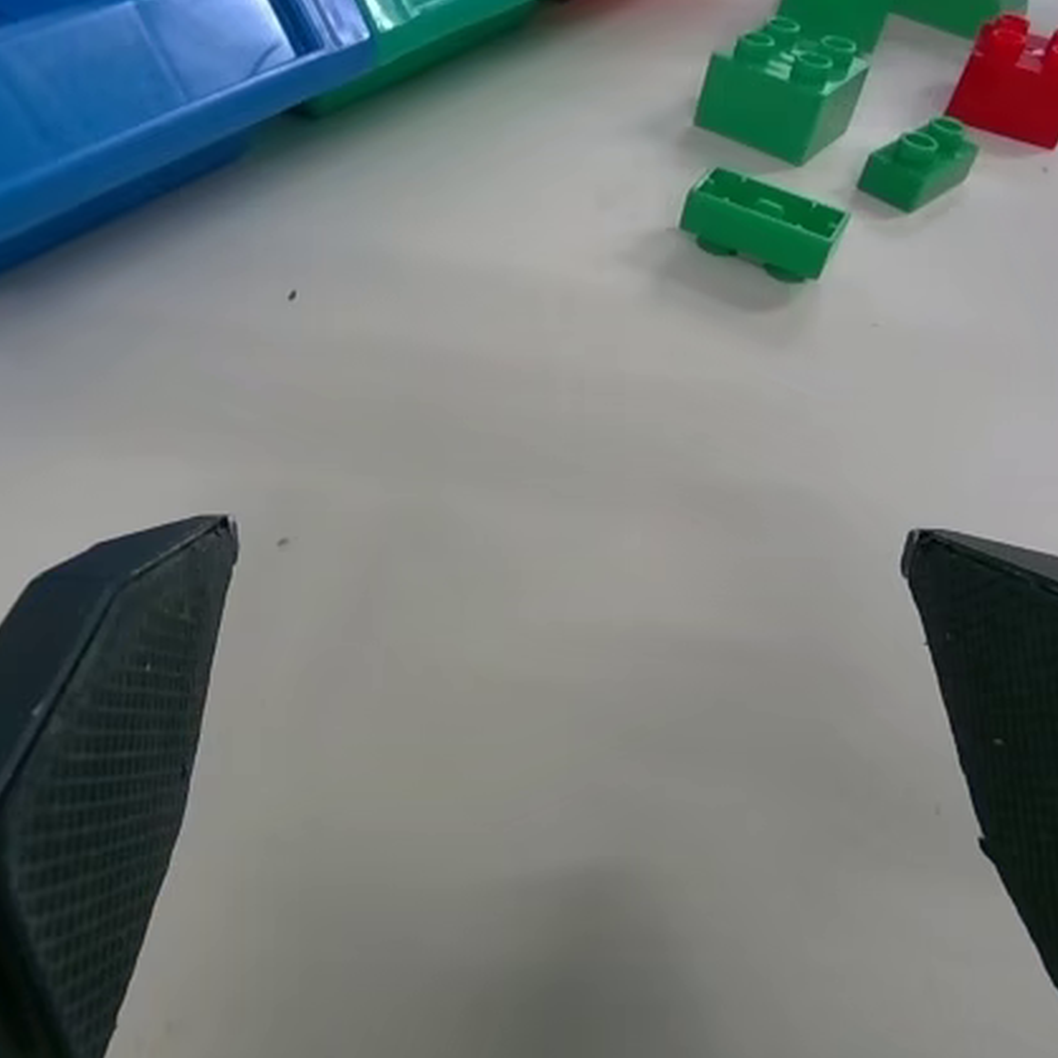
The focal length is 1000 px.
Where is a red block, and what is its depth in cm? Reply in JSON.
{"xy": [1023, 84], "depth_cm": 28.2}
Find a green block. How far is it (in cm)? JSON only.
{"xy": [783, 97], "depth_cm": 25.6}
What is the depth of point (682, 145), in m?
0.262
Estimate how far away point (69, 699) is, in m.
0.064
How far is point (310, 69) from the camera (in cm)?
19.9
